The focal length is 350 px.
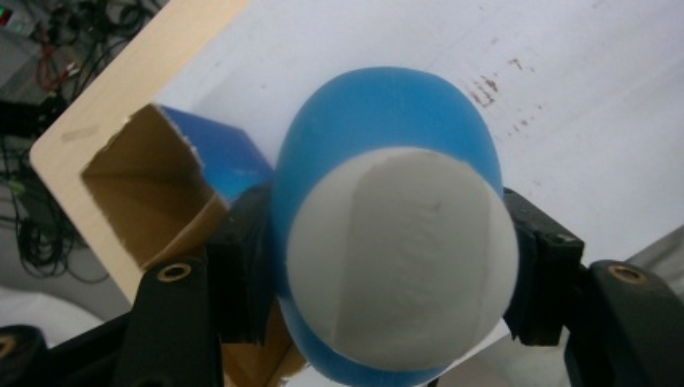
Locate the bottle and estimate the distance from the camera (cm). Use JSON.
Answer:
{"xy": [387, 242], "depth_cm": 6.5}

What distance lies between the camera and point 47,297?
127.7 cm

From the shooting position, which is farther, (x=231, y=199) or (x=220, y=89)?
(x=220, y=89)

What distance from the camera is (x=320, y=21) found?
1.361ft

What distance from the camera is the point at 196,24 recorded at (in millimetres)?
464

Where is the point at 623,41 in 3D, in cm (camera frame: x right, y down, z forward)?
(29.0, -15.8, 35.9)

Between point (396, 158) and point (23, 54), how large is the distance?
1741mm

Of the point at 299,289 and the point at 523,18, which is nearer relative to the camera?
the point at 299,289

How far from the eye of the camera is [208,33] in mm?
461

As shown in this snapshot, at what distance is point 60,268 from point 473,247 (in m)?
1.670

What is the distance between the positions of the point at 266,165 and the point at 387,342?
379mm

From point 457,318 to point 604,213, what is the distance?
40.3 cm

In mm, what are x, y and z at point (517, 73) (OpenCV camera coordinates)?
(190, -132, 380)

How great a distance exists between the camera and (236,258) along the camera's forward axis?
0.237ft

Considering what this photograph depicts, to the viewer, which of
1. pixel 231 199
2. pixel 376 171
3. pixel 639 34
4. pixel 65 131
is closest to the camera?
pixel 376 171

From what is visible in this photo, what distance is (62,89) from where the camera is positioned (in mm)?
1241

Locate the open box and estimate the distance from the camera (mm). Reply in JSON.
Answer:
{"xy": [162, 186], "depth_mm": 391}

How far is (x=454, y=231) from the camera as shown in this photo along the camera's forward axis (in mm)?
64

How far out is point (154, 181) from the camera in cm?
38.2
